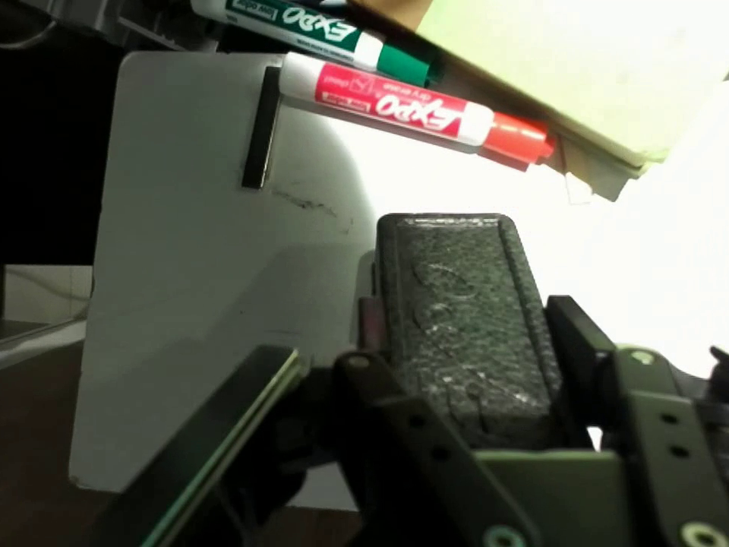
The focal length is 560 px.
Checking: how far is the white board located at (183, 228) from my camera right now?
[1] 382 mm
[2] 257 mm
[2] 257 mm
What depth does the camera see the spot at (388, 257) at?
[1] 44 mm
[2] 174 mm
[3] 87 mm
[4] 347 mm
[2] 174 mm
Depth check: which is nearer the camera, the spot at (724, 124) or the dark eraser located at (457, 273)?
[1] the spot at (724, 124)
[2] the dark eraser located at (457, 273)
[2] the dark eraser located at (457, 273)
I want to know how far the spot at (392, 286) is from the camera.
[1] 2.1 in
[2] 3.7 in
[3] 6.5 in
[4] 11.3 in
[3] 6.5 in
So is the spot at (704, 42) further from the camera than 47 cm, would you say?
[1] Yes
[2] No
[2] No
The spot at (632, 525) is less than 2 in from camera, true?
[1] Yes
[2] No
[2] No
